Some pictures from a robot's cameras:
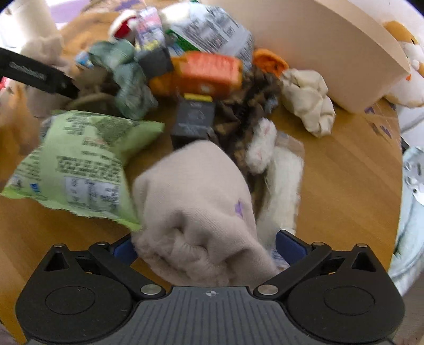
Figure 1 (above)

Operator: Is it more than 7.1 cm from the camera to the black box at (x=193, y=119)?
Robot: yes
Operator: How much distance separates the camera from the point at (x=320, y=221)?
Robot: The point at (x=320, y=221) sits about 16.7 cm away.
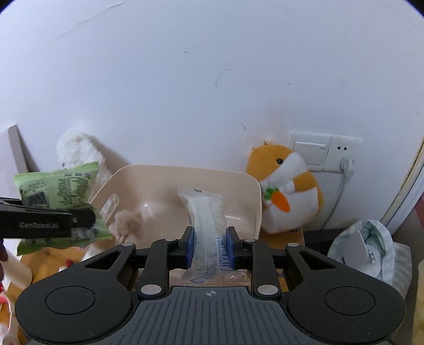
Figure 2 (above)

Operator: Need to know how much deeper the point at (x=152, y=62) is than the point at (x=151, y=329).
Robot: Roughly 23.9 cm farther from the camera.
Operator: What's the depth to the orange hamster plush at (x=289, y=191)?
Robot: 30.0 cm, roughly.
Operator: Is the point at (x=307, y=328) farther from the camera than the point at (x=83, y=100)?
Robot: no
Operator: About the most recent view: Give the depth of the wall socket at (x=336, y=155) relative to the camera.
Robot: Approximately 33.6 cm.
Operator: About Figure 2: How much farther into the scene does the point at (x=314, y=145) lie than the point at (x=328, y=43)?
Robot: It's 11.5 cm farther away.
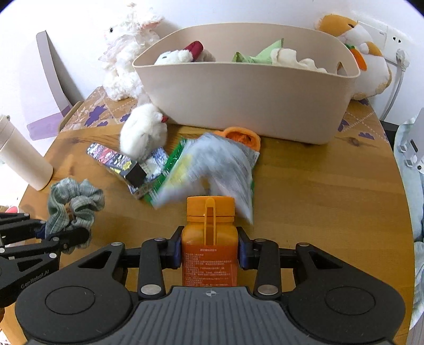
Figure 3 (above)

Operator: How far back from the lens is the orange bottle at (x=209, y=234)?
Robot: It's about 11.1 cm away.
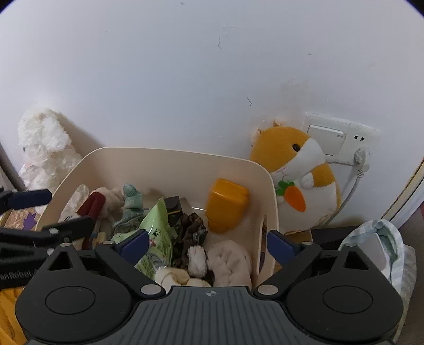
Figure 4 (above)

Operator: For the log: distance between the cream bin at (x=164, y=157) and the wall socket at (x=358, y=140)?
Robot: My estimate is 32.6 cm.
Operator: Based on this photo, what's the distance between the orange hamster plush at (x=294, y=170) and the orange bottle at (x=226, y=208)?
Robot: 9.7 cm or so.
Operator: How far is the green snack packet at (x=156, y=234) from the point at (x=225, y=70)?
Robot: I get 21.0 cm.
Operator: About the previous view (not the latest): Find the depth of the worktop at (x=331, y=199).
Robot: The depth is 19.5 cm.
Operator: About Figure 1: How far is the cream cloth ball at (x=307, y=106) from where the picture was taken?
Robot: I'd estimate 16.3 cm.
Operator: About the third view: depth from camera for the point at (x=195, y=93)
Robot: Roughly 20.4 cm.
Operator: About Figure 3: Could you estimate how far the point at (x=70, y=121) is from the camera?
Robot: 41.4 cm.
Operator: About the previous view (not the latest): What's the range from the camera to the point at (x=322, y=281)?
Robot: Around 5.6 cm.
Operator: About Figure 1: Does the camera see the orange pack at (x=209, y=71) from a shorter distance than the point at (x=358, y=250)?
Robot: no
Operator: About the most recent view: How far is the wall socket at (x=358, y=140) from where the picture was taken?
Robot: The camera is 27.4 cm from the wall socket at (x=358, y=140).
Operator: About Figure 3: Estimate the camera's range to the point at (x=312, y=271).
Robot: 6.3 cm, roughly.
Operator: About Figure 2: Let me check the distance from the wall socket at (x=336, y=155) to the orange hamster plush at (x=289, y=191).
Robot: ~14.5 cm
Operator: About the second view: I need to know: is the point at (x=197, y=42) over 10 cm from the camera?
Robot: yes
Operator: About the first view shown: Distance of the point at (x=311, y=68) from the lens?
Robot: Approximately 18.4 cm.
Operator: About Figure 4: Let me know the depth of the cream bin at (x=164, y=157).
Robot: 25.9 cm, roughly.
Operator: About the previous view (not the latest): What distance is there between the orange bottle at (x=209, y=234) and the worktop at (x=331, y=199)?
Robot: Roughly 16.0 cm in a straight line.
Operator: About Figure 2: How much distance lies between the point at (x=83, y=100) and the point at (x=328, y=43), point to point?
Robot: Roughly 45.3 cm.
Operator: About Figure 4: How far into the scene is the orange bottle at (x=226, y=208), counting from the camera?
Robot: Roughly 24.8 cm.
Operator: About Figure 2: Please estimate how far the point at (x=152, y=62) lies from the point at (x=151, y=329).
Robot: Close to 35.5 cm.
